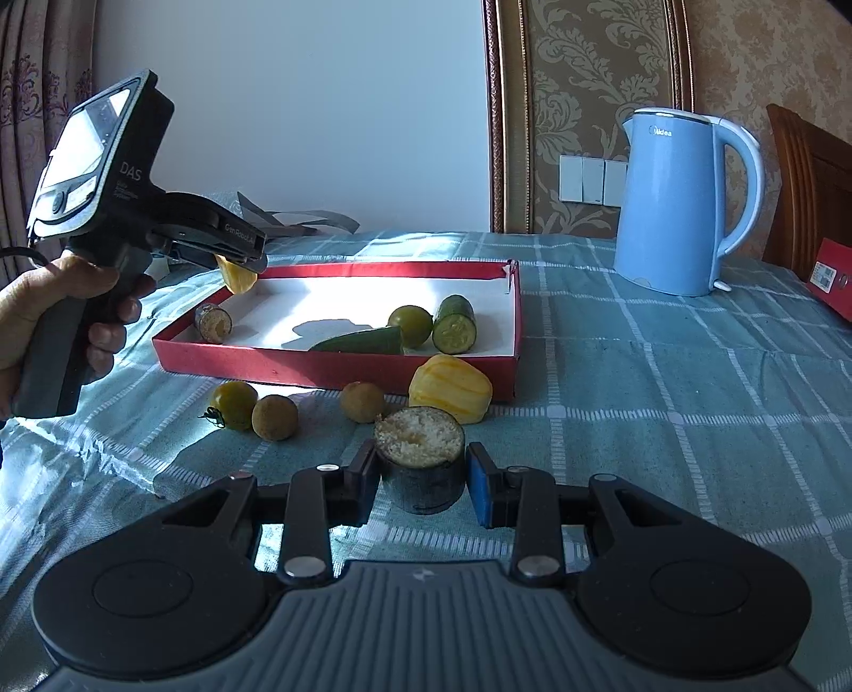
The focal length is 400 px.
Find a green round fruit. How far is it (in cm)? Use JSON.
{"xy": [410, 325], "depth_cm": 31.3}
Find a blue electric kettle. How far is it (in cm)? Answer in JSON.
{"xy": [677, 203], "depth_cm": 38.2}
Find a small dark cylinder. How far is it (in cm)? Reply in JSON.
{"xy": [213, 324], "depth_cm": 34.7}
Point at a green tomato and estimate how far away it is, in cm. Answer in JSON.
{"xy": [235, 405], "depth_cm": 23.8}
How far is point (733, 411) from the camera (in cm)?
22.9
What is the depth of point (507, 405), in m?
0.259
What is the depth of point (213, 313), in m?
0.343
